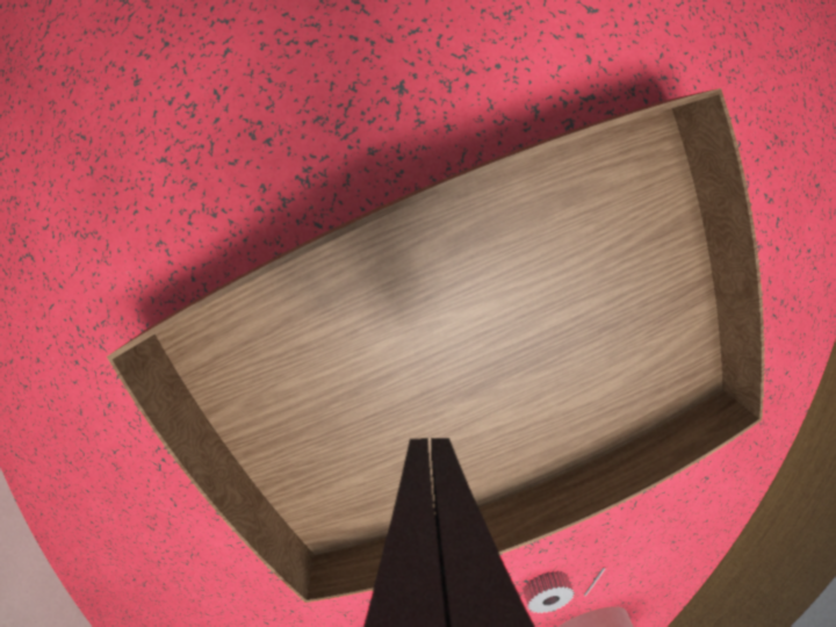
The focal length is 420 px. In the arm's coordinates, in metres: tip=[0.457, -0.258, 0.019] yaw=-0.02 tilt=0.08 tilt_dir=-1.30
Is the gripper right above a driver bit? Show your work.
Driver bit: at (595, 581)
Going straight down, the gripper lands at: (419, 354)
Offset right in the image: about 0.151 m
Offset up in the image: about -0.223 m
Image right, in the arm's axes = (cos(yaw), sin(yaw)) = (cos(-0.02), sin(-0.02)) = (1.000, -0.020)
Image up, in the arm's axes = (-sin(yaw), cos(yaw)) = (0.020, 1.000)
Move = offset right * image right + offset up * image up = 0.151 * (1.000, -0.020) + (-0.223) * (0.020, 1.000) = (0.147, -0.226) m
Target = tip + move = (0.457, -0.258) + (0.147, -0.226) = (0.604, -0.484) m
Distance to move = sqrt(0.147^2 + (-0.226)^2) = 0.270 m
Lined up (within 0.02 m)? 0.270 >= 0.02, so no
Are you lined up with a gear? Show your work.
Gear: at (548, 588)
Going straight down, the gripper lands at: (419, 354)
Offset right in the image: about 0.099 m
Offset up in the image: about -0.198 m
Image right, in the arm's axes = (cos(yaw), sin(yaw)) = (cos(-0.02), sin(-0.02)) = (1.000, -0.020)
Image up, in the arm's axes = (-sin(yaw), cos(yaw)) = (0.020, 1.000)
Move = offset right * image right + offset up * image up = 0.099 * (1.000, -0.020) + (-0.198) * (0.020, 1.000) = (0.095, -0.200) m
Target = tip + move = (0.457, -0.258) + (0.095, -0.200) = (0.552, -0.458) m
Distance to move = sqrt(0.095^2 + (-0.200)^2) = 0.221 m
Lined up (within 0.02 m)? 0.221 >= 0.02, so no
